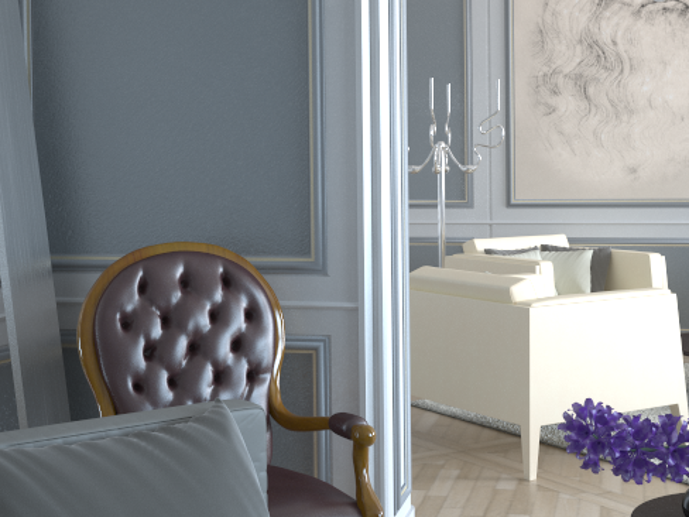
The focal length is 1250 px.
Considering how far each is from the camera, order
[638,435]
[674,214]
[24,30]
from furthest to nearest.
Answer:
[674,214] > [24,30] > [638,435]

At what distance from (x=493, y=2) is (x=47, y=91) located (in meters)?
3.77

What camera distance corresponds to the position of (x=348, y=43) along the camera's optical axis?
303 centimetres

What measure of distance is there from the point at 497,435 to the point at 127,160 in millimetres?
2023

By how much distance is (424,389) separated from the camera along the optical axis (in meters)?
4.47

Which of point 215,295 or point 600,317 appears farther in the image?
point 600,317

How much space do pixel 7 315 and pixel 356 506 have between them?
94 cm

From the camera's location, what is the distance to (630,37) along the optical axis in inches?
252

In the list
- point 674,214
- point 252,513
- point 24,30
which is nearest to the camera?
point 252,513

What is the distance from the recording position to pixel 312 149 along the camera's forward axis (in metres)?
3.07

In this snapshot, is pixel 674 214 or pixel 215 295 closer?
pixel 215 295

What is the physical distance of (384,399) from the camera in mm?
3104

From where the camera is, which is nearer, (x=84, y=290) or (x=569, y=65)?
(x=84, y=290)

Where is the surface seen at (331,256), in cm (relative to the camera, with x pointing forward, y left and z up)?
(309, 3, 1)

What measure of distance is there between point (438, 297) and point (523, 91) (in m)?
2.44

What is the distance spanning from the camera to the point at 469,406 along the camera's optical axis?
425 centimetres

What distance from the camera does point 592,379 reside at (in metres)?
4.13

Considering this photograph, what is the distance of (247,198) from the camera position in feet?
10.2

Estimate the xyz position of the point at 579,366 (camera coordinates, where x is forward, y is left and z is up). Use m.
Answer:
(4.10, -0.76, -0.35)

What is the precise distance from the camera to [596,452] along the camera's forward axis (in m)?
2.10

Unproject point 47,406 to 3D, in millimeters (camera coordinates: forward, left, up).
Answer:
(3064, 722, -357)

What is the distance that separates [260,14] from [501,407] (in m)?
1.66

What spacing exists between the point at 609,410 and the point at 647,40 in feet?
15.2
